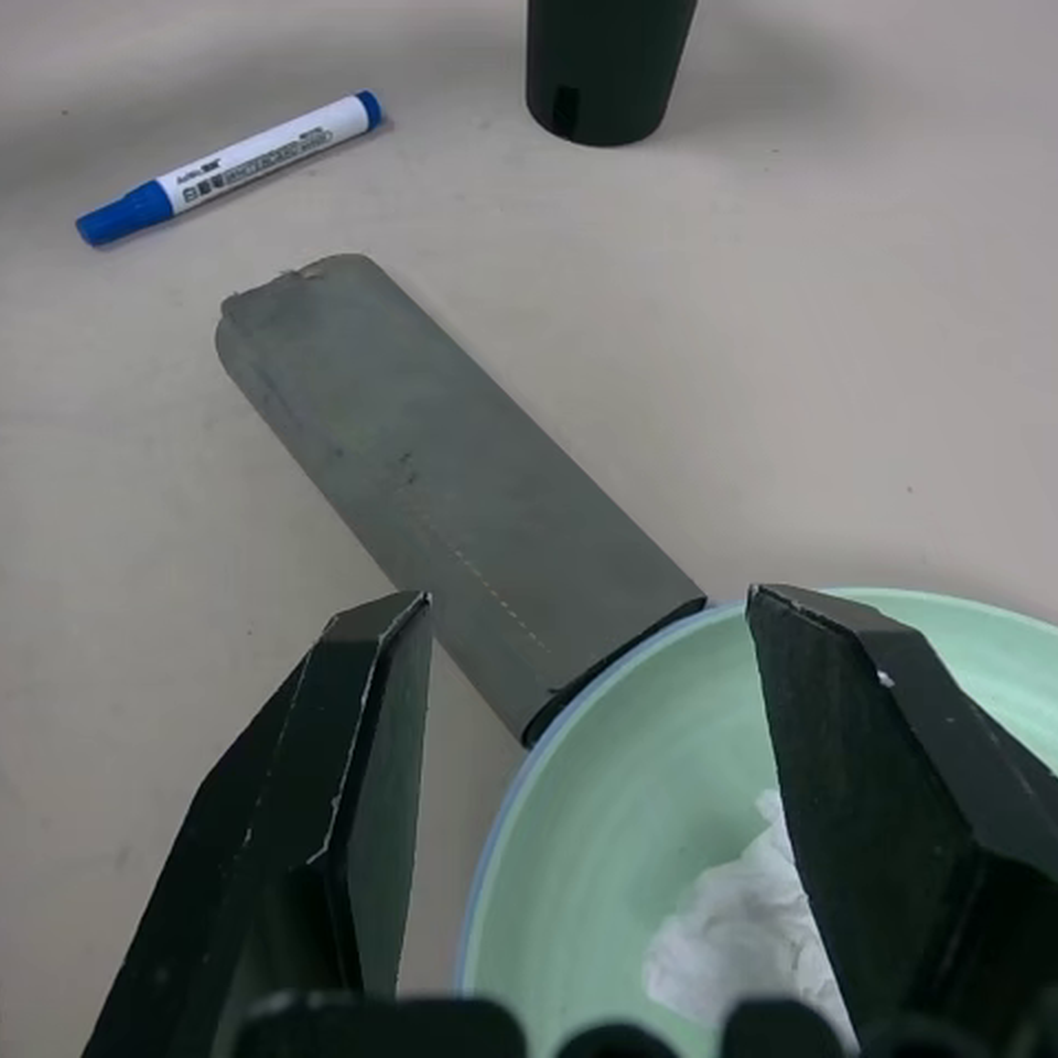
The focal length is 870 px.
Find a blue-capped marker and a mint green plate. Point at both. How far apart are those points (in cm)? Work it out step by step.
Blue-capped marker: pixel (195, 186), depth ≈ 24.8 cm
Mint green plate: pixel (644, 821), depth ≈ 14.2 cm
Offset across the image ≈ 18.4 cm
Depth offset = 24.8 − 14.2 = 10.6 cm
Total distance = √(offset across the image² + depth offset²) = √(18.4² + 10.6²) = 21.2 cm
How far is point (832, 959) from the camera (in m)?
0.08
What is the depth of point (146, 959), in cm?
5.3
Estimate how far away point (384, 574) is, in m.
0.19
